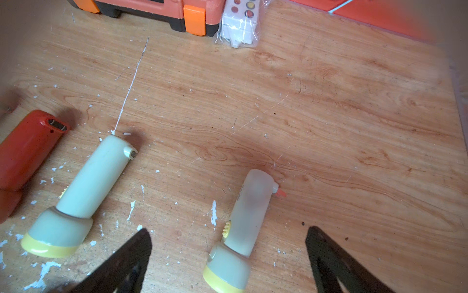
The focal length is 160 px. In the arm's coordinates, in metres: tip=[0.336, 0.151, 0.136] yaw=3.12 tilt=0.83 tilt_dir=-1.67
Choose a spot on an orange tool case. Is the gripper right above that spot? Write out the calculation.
Orange tool case: pixel (194, 16)
Going straight down, the gripper lands at: (222, 222)
Gap right in the image ≈ -0.053 m
Gap up in the image ≈ 0.286 m
Image right, in the arm's axes = (cos(yaw), sin(yaw)) = (cos(3.12), sin(3.12)) = (-1.000, 0.022)
Image up, in the arm's axes = (-sin(yaw), cos(yaw)) = (-0.022, -1.000)
Move = gap right × image right + gap up × image up = -0.053 × (-1.000, 0.022) + 0.286 × (-0.022, -1.000) = (0.047, -0.287) m
Target = tip + move = (0.336, 0.151) + (0.047, -0.287) = (0.383, -0.136) m
Length of the move = √(0.047² + (-0.287)²) = 0.291 m
Lined up (within 0.02 m)? 0.291 ≥ 0.02, so no
